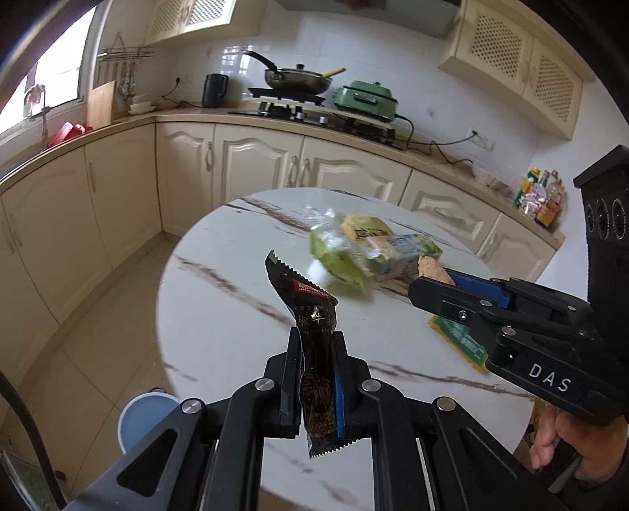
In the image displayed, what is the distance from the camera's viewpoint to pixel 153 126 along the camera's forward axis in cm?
84.1

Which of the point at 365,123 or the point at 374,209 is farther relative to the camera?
the point at 365,123

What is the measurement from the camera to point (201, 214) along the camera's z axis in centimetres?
114.1

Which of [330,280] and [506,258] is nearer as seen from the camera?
[330,280]

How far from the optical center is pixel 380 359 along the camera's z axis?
23.9 cm

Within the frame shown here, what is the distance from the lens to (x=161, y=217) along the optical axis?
4.009 feet

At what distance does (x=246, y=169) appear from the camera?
0.929 meters

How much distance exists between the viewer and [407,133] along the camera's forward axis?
1.130m

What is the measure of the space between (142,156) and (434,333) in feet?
4.361

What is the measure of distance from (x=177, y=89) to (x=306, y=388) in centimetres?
198.1

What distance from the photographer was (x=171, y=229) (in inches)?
49.93

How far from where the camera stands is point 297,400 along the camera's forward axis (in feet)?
0.246

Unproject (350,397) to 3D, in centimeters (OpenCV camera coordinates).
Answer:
(1.1, 3.9, 7.2)

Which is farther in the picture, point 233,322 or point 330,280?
point 330,280

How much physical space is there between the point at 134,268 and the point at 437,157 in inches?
68.97

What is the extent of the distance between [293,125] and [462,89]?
39.31 inches

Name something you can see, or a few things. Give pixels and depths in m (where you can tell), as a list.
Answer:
- round blue bin [146,417]
- boxy blue-and-green carton [405,252]: 0.333 m
- black wrapper [311,326]: 0.113 m
- light green packet [334,260]: 0.284 m
- yellow packet [364,228]: 0.388 m
- round table [220,315]: 0.239 m

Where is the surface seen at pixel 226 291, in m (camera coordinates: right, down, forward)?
(-0.099, 0.017, 0.264)
